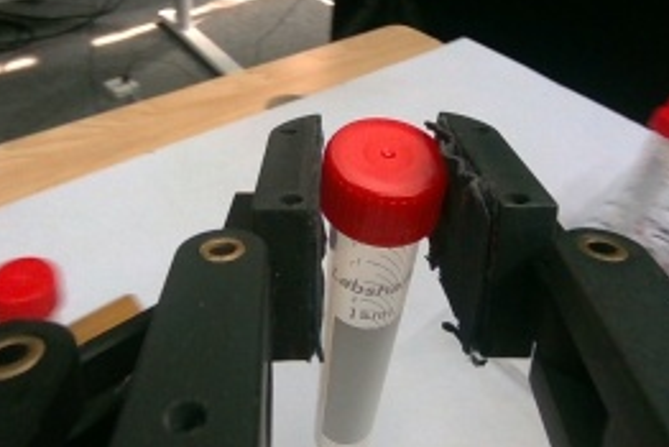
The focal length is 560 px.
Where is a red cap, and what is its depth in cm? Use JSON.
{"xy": [384, 174], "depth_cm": 8.3}
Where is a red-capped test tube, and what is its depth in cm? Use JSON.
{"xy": [24, 282], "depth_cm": 16.7}
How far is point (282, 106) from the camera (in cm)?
50.0
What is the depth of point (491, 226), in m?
0.068
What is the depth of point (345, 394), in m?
0.118
